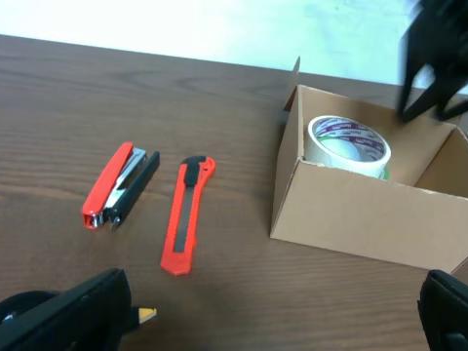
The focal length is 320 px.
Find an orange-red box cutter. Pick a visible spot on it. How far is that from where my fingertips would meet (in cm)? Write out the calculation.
Where the fingertips would meet: pixel (269, 288), depth ≈ 9.5 cm
Orange-red box cutter: pixel (197, 167), depth ≈ 34.1 cm
Forward = object depth - fingertip depth = 34.1 - 9.5 = 24.6 cm
Right of the fingertips ≈ -8.0 cm
Down from the fingertips ≈ -4.3 cm
Total distance = √(forward² + right² + down²) = √(24.6² + (-8.0)² + (-4.3)²) = 26.2 cm
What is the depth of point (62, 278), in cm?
22.8
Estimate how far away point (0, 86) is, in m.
0.381
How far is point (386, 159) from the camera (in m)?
0.291
